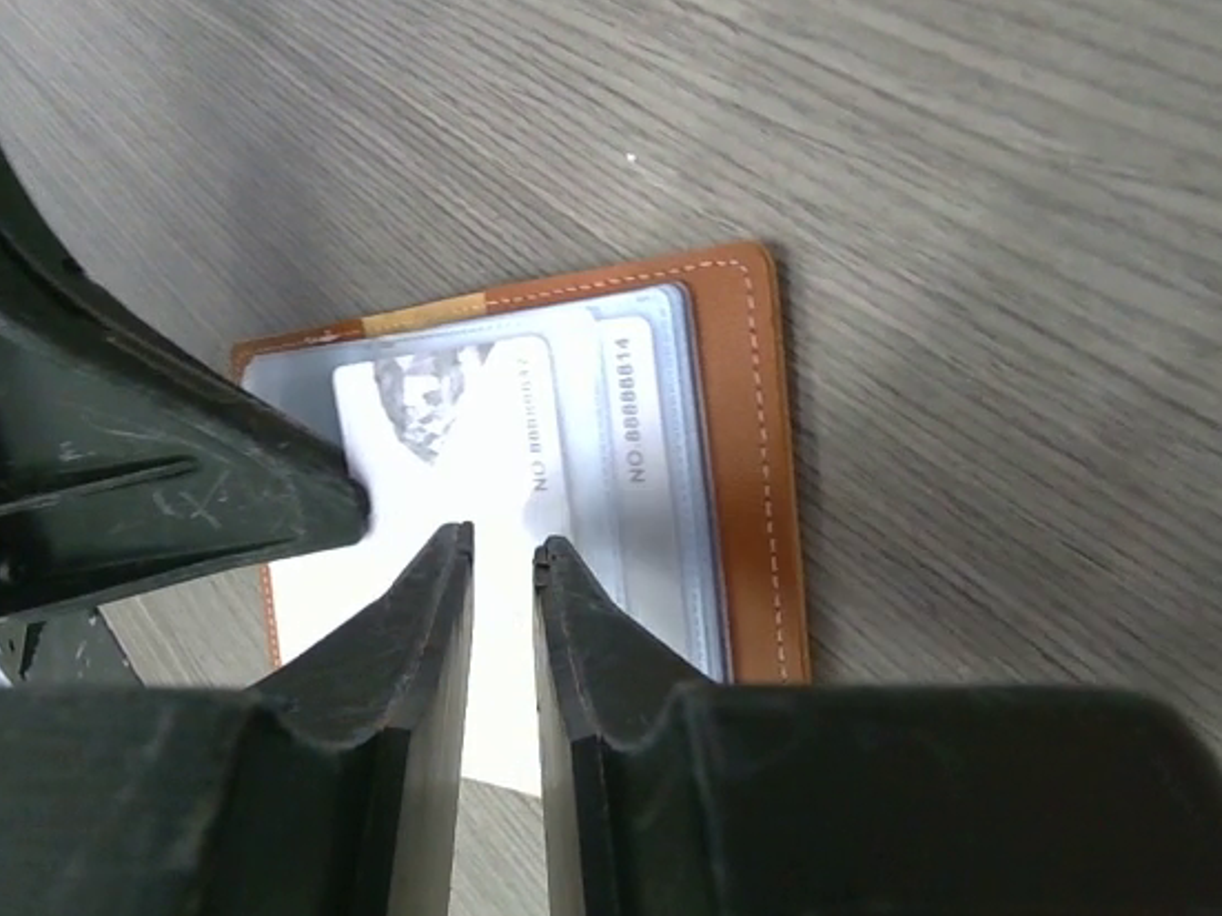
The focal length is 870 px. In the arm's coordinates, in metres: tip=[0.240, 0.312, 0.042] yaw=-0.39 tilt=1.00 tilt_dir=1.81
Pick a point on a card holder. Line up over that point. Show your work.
Card holder: at (726, 282)
Spot straight below the gripper: (587, 525)
Error right in the image ≈ 0.032 m
Error up in the image ≈ 0.044 m
Image right, in the arm's axes = (cos(yaw), sin(yaw)) = (cos(-0.39), sin(-0.39)) = (0.925, -0.380)
Image up, in the arm's axes = (-sin(yaw), cos(yaw)) = (0.380, 0.925)
Move = error right × image right + error up × image up = 0.032 × (0.925, -0.380) + 0.044 × (0.380, 0.925) = (0.046, 0.029) m
Goal = tip + move = (0.240, 0.312) + (0.046, 0.029) = (0.286, 0.341) m
Length of the move = √(0.046² + 0.029²) = 0.054 m
Already lined up (within 0.02 m)? 0.054 ≥ 0.02, so no
